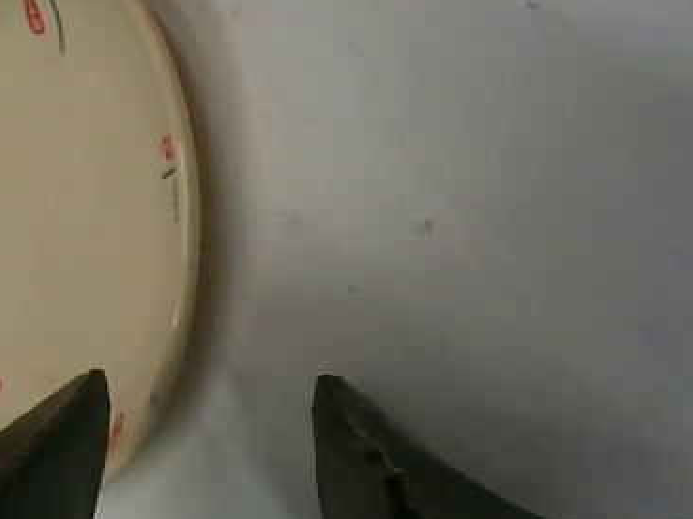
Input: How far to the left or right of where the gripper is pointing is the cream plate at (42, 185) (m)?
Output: 0.050 left
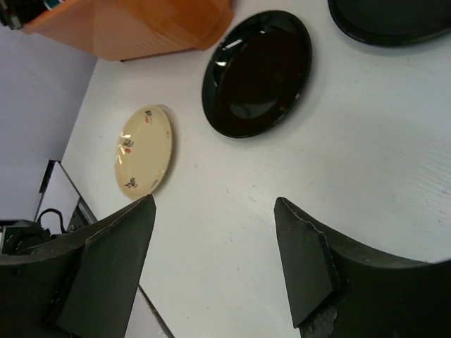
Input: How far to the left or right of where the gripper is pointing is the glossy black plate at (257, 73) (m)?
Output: 0.042 right
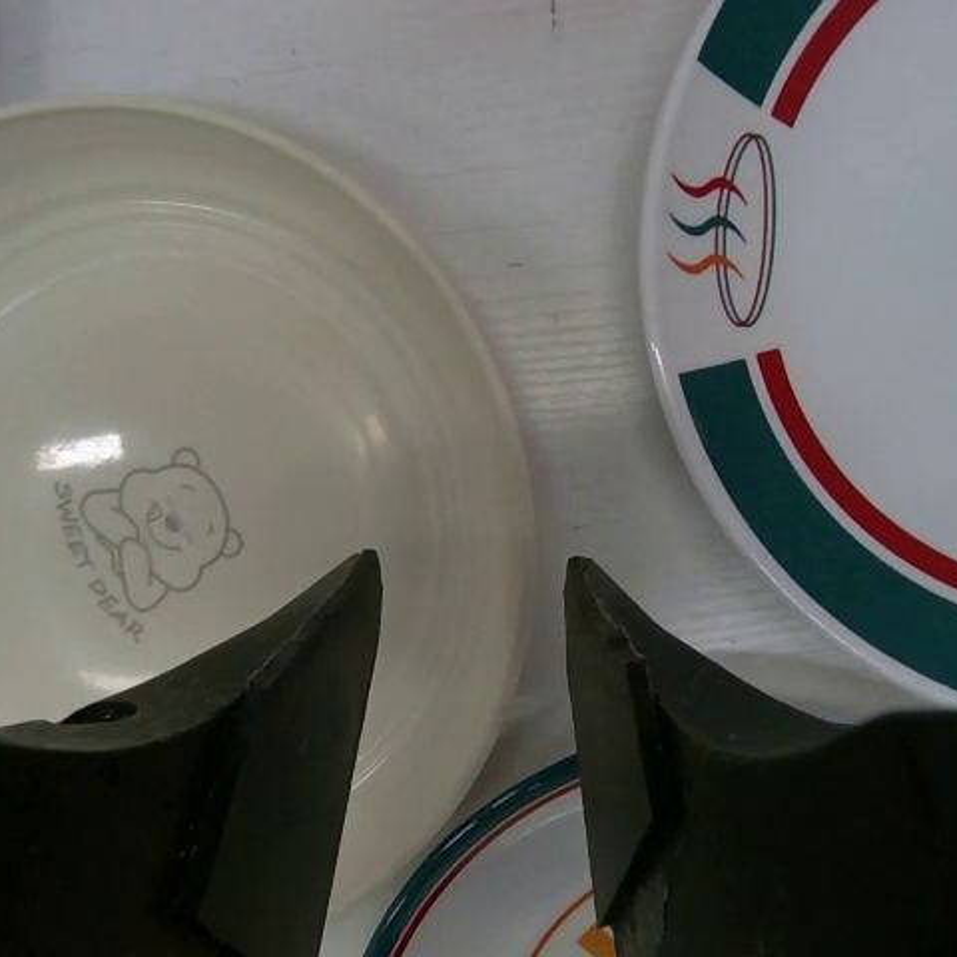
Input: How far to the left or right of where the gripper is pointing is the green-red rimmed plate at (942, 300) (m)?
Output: 0.103 right
